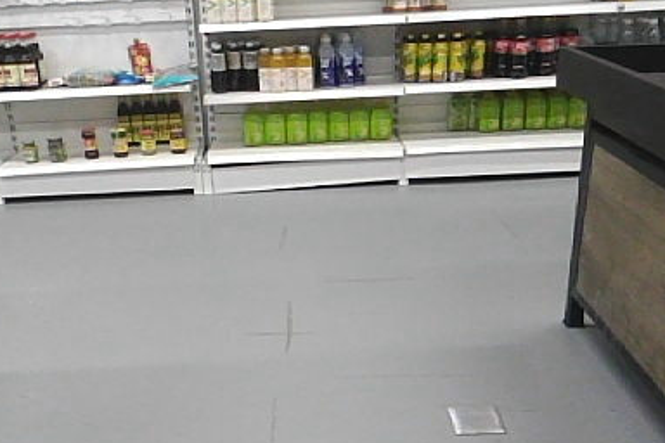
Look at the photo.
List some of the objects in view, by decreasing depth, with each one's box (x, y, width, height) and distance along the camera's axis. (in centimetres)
1. green package: [447, 93, 24, 39], 408.7 cm
2. green package: [525, 90, 22, 40], 405.0 cm
3. green package: [473, 92, 29, 41], 404.1 cm
4. green package: [242, 112, 23, 35], 403.3 cm
5. green package: [307, 109, 22, 35], 402.7 cm
6. green package: [500, 90, 25, 42], 402.4 cm
7. green package: [263, 112, 23, 33], 402.0 cm
8. green package: [327, 109, 23, 33], 401.5 cm
9. green package: [286, 111, 22, 33], 401.4 cm
10. green package: [371, 106, 22, 34], 400.9 cm
11. green package: [348, 107, 23, 35], 400.7 cm
12. white store shelf: [206, 140, 198, 26], 394.7 cm
13. white store shelf: [204, 81, 201, 26], 388.4 cm

